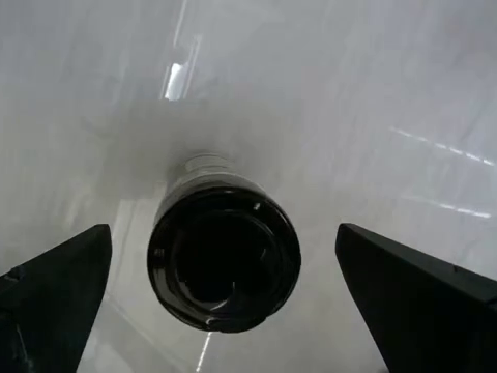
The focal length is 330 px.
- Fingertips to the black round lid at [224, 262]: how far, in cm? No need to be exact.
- 2 centimeters
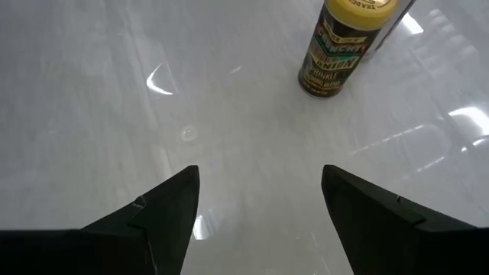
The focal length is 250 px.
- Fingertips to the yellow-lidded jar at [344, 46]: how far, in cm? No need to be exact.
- 14 centimeters
